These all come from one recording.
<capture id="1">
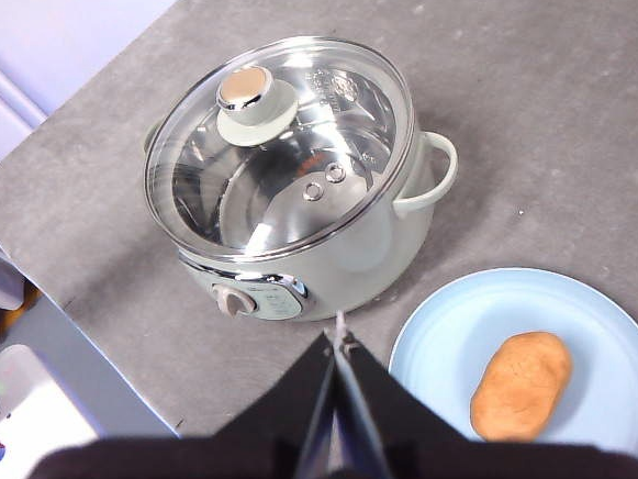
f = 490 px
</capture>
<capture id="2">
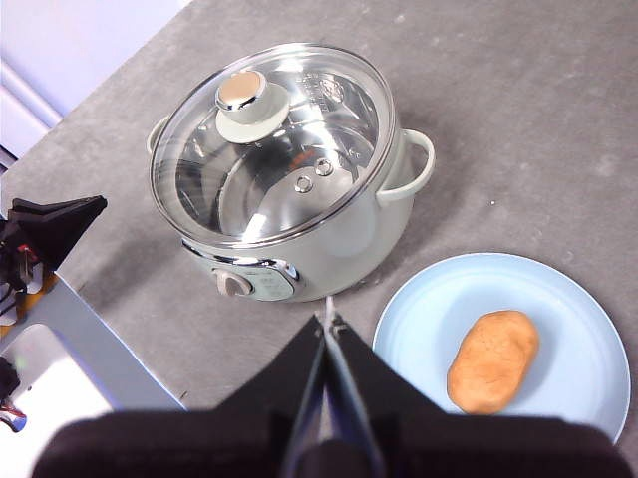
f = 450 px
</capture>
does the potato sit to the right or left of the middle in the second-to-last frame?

Right.

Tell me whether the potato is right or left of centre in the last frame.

Right.

